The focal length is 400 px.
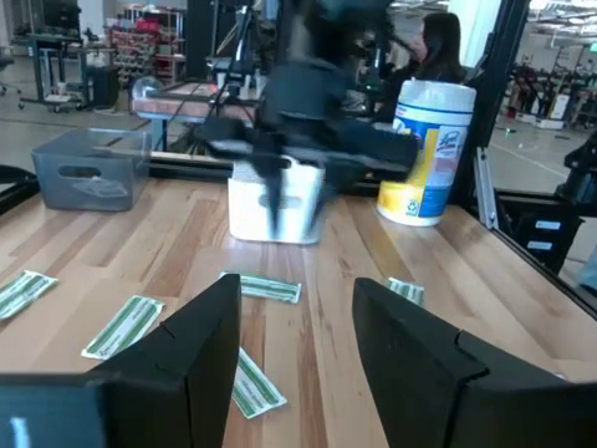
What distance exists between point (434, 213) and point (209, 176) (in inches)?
15.78

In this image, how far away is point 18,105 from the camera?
4402 millimetres

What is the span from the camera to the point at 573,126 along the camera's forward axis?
4.253 meters

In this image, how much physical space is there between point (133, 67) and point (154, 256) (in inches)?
180.33

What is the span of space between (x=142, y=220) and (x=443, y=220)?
1.613 ft

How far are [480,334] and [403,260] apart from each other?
0.152 metres

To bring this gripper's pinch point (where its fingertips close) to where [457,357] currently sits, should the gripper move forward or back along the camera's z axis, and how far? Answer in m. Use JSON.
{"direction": "back", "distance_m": 0.043}

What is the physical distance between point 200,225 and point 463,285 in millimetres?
352

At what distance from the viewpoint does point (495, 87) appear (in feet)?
2.375

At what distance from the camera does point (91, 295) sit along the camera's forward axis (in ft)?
1.263

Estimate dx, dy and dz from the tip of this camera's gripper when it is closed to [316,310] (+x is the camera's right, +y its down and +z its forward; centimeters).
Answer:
(1.6, 6.8, 30.2)

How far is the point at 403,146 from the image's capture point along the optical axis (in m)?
0.318

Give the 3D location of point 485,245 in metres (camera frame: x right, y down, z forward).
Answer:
(0.278, 0.033, 0.621)

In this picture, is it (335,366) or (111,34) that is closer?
(335,366)

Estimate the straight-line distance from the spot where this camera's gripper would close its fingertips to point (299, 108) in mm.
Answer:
211

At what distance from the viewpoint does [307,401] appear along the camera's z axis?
29.9cm

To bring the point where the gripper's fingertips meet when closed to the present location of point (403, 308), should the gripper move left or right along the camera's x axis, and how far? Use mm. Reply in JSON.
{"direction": "right", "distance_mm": 20}

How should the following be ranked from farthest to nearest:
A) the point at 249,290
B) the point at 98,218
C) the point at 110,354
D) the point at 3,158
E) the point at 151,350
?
the point at 3,158, the point at 98,218, the point at 249,290, the point at 110,354, the point at 151,350

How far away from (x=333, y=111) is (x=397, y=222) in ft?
1.309

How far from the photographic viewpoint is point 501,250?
613mm

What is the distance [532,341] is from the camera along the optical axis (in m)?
0.406

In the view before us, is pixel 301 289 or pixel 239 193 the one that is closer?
pixel 301 289

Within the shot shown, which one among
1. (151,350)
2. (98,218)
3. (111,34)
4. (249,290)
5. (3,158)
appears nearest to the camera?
(151,350)

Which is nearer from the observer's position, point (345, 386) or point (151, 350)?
point (151, 350)

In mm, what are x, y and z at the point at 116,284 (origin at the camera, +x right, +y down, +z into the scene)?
(-192, 63, 409)

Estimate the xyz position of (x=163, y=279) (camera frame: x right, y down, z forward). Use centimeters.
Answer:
(-14.7, 6.0, 42.8)

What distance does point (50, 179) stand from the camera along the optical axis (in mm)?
521
